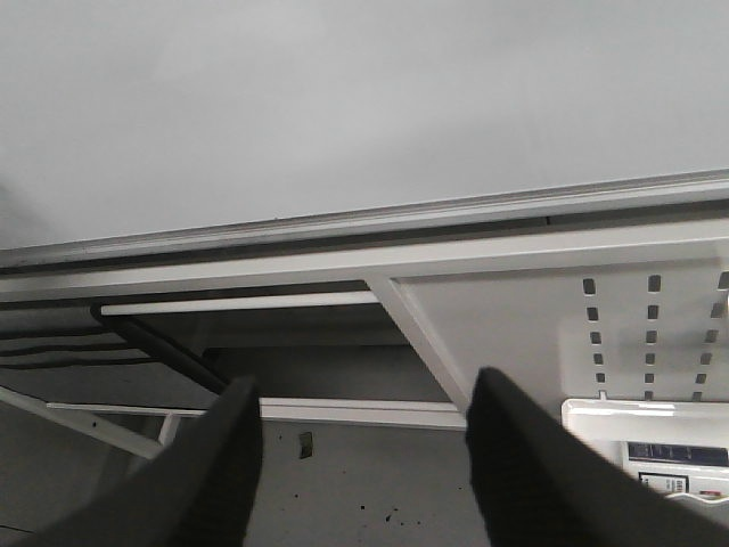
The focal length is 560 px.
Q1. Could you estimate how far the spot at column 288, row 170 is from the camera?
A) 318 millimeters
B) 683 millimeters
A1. A

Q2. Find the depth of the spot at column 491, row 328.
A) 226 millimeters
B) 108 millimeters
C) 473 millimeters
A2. C

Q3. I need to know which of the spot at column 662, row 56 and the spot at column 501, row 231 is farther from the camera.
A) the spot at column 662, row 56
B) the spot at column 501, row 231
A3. B

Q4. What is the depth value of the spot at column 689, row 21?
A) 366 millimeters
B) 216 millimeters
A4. B

